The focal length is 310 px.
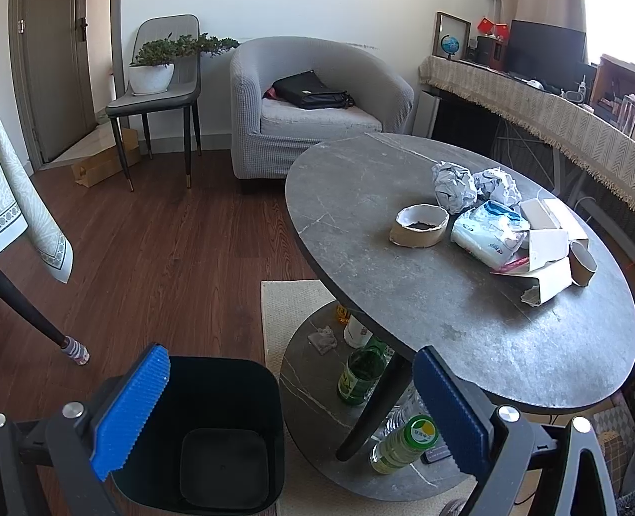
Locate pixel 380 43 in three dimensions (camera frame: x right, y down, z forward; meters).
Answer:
(0.379, -1.190, 1.393)

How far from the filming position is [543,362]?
16.4cm

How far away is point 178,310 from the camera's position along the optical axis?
0.783m

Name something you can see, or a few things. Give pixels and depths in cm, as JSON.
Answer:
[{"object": "black bin", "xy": [216, 429], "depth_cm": 54.6}, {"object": "plant", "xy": [156, 53], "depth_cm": 90.9}, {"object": "beige rug", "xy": [291, 299], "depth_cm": 86.9}, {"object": "grey armchair", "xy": [316, 121], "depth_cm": 106.1}]

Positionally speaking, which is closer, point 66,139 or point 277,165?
point 277,165

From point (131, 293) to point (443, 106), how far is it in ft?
5.450

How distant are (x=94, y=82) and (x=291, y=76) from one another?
78.46 inches

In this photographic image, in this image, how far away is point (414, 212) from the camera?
26.4 centimetres

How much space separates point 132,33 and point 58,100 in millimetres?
1019

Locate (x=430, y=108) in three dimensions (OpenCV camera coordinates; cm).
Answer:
(63.6, -81.7, 147.4)

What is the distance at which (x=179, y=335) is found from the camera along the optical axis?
0.722m

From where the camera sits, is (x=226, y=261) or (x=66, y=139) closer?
(x=226, y=261)

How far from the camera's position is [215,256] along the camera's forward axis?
965 mm

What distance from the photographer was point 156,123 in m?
1.465

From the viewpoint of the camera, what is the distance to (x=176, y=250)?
0.966 metres

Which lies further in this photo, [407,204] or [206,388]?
[206,388]

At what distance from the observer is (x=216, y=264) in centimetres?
93.9

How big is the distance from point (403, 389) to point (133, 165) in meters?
1.755
